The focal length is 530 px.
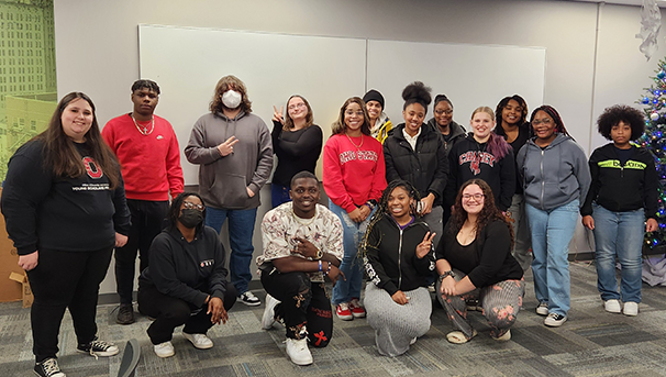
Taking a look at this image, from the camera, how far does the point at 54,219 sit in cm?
258

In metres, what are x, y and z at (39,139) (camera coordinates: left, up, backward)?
(1.44, 0.24, -2.59)

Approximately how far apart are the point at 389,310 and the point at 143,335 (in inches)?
61.3

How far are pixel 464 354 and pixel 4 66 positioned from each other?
3862mm

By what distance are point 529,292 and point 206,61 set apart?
321 centimetres

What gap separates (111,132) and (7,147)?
1228mm

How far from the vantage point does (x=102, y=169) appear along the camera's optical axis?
9.02 feet

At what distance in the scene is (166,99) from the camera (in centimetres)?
409

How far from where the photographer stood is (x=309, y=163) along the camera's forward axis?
13.5ft

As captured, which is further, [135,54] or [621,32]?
[621,32]

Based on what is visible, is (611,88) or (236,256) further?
(611,88)

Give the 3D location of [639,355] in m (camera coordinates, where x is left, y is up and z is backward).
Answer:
(-1.79, -0.98, -3.08)

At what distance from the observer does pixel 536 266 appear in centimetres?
380

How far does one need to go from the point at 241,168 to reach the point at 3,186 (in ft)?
5.46

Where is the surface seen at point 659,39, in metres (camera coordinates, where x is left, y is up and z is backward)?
(-3.41, 1.56, -5.52)

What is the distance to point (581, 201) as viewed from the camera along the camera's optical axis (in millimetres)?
3801

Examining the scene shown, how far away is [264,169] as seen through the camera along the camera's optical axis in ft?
13.1

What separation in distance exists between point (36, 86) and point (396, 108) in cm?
292

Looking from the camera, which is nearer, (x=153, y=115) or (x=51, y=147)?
(x=51, y=147)

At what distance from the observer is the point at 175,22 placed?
4070 millimetres

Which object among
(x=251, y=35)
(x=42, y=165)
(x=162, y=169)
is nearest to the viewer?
(x=42, y=165)

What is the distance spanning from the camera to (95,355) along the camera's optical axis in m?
2.99

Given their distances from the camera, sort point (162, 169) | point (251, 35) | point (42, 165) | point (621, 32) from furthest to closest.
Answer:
point (621, 32)
point (251, 35)
point (162, 169)
point (42, 165)
